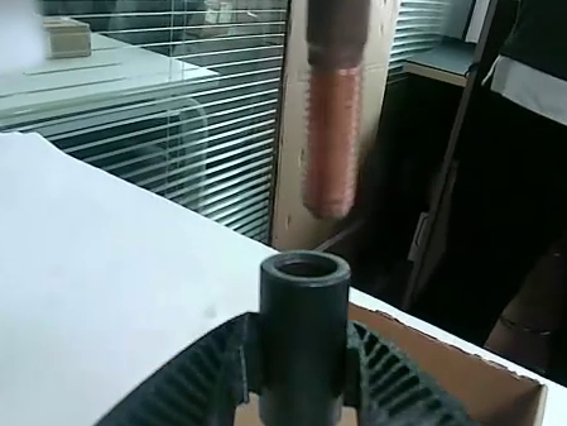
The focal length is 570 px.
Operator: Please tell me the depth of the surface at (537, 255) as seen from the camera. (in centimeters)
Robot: roughly 94.5 centimeters
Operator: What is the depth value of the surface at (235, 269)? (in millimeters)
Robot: roughly 522 millimeters
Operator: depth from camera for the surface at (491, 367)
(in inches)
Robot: roughly 14.3 inches
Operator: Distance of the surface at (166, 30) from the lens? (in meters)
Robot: roughly 0.969 meters
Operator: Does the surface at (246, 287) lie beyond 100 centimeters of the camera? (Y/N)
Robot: N
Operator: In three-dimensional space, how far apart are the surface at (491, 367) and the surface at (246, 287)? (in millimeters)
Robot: roughly 220 millimeters
